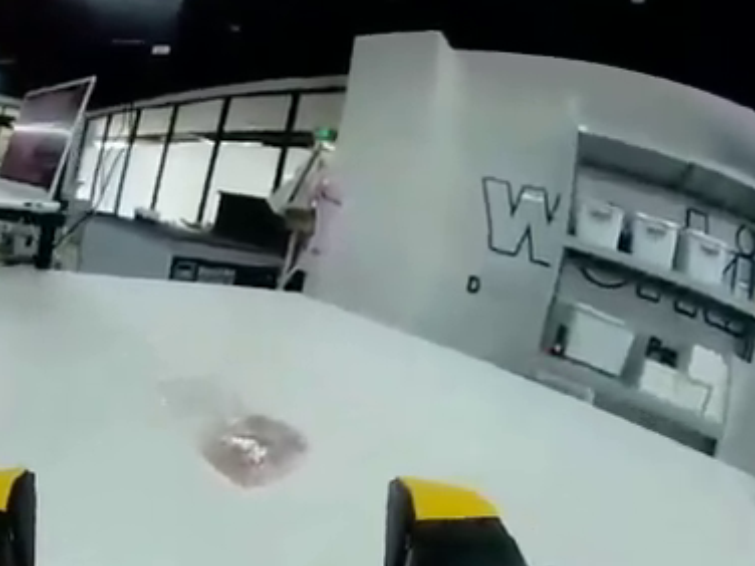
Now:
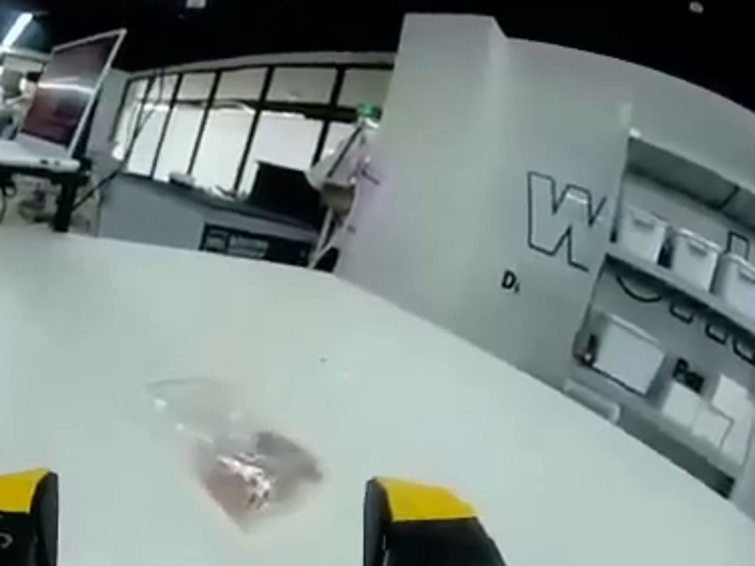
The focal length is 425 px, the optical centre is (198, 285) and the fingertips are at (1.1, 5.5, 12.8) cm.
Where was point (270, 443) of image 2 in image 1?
[261, 444]
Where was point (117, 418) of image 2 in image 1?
[113, 423]
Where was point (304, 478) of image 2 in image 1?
[298, 471]
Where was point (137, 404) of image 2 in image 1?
[131, 412]
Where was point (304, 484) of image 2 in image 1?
[298, 476]
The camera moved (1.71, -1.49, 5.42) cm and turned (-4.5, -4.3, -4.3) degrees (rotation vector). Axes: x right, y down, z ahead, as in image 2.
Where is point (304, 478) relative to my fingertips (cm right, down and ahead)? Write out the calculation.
In image 1: (298, 471)
Lens distortion: too large to triangulate
Depth ≈ 24.1 cm
Right of the camera ≈ 6.6 cm
Down from the camera ≈ 12.1 cm
From the fingertips = (right, down, depth) − fingertips = (6.6, 12.1, 24.1) − (1.1, 5.5, 12.8) = (5.5, 6.6, 11.3) cm
Between the fingers? no
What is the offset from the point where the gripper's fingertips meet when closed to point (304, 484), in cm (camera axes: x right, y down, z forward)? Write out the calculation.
In image 1: (298, 476)
Lens distortion: too large to triangulate
Depth ≈ 23.9 cm
Right of the camera ≈ 6.6 cm
Down from the camera ≈ 12.5 cm
From the fingertips = (right, down, depth) − fingertips = (6.6, 12.5, 23.9) − (1.1, 5.5, 12.8) = (5.5, 7.0, 11.1) cm
Between the fingers? no
